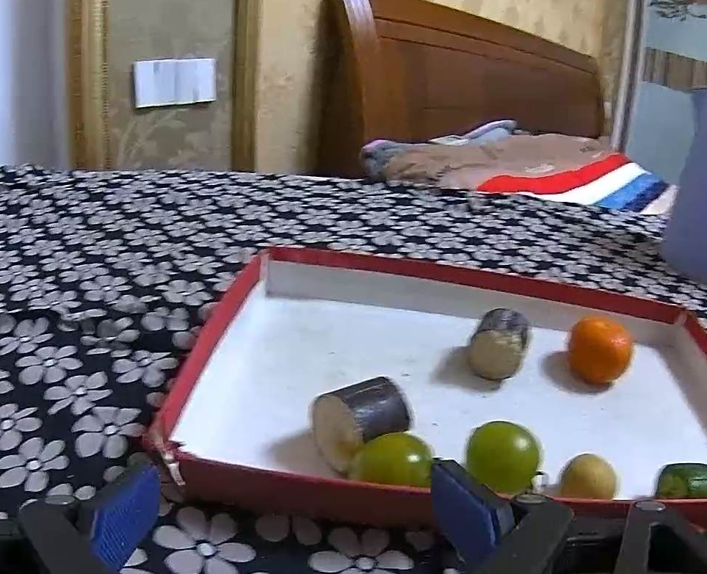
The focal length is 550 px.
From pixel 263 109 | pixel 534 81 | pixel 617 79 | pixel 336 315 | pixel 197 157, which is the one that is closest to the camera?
pixel 336 315

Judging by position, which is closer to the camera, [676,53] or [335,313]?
[335,313]

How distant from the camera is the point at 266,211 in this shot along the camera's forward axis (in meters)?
0.554

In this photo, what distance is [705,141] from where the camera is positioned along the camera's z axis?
526mm

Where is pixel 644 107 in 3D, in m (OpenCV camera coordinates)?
(1.958, -1.226, 3.177)

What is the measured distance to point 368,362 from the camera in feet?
1.036

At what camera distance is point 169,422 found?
21.4 cm

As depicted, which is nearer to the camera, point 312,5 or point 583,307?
point 583,307

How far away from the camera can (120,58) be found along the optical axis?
0.880 m

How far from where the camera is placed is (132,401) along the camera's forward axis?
0.855 feet

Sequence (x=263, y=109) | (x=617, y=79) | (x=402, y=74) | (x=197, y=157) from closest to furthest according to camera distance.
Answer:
1. (x=197, y=157)
2. (x=263, y=109)
3. (x=402, y=74)
4. (x=617, y=79)

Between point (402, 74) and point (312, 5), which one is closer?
point (312, 5)

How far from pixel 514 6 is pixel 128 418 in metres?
2.087

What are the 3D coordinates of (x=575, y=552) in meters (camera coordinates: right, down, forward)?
(0.041, 0.046, 0.085)

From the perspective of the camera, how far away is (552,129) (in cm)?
206.9

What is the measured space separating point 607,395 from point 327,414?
0.186m

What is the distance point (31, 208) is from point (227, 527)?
0.473m

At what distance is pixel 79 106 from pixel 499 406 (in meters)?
0.874

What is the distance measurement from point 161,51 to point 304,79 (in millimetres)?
405

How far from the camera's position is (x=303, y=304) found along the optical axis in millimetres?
366

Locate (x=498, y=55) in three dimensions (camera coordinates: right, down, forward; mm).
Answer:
(499, -785, 1702)

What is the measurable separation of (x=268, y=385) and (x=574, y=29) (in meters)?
2.613

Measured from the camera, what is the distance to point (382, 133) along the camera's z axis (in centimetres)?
131.4
